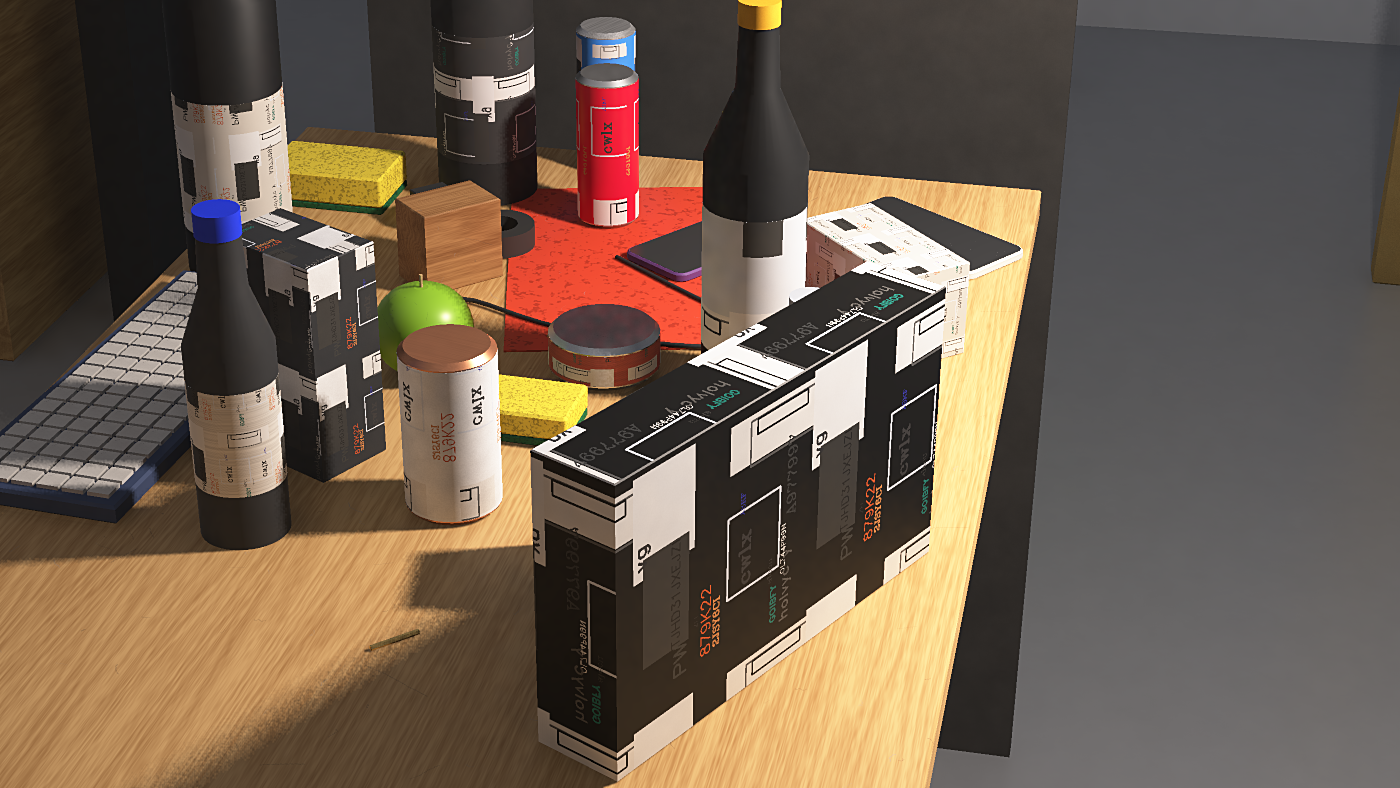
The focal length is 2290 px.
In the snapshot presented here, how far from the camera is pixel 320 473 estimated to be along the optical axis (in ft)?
5.19

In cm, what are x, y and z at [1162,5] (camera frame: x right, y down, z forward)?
(98.1, -82.4, 485.4)

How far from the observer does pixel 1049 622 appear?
112.54 inches

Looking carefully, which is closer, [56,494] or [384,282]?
[56,494]

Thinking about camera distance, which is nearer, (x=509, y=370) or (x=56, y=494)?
(x=56, y=494)

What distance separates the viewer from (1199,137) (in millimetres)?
4330

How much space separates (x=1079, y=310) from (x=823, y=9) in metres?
1.51

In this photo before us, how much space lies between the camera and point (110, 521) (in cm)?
153.2

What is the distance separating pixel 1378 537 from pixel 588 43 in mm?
1515

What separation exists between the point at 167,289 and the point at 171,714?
0.56 meters

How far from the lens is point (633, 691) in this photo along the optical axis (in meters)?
1.27

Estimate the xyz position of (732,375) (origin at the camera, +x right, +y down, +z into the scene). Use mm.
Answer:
(19, -11, 1312)

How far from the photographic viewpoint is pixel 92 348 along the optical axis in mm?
1764

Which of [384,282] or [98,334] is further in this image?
[98,334]

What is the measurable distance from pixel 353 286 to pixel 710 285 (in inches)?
10.46

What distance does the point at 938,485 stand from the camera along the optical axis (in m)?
1.59

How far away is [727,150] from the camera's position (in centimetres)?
160.5
